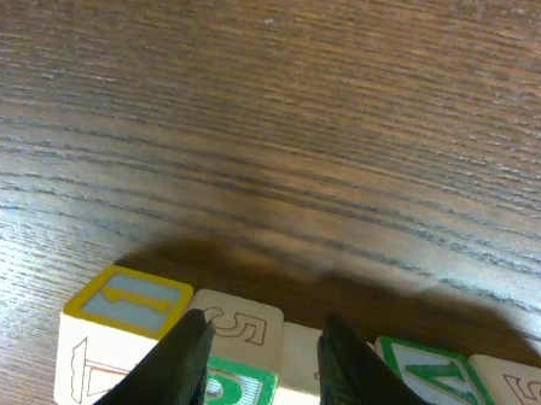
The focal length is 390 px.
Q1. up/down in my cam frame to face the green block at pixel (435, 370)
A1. Go down to aim at the green block at pixel (435, 370).

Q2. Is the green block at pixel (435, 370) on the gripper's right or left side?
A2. I'd say right.

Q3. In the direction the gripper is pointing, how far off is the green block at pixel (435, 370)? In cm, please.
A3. Something like 1 centimeter.

